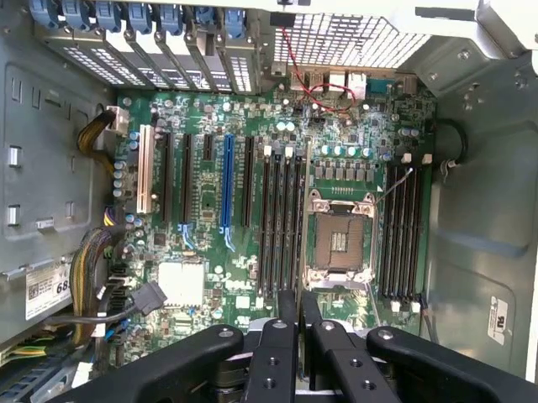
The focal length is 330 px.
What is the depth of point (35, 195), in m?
0.233
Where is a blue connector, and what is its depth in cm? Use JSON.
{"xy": [229, 138], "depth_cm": 32.5}
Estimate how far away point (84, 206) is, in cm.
29.3
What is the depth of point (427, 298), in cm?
33.6
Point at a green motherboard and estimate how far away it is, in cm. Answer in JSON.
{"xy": [255, 199], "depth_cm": 33.5}
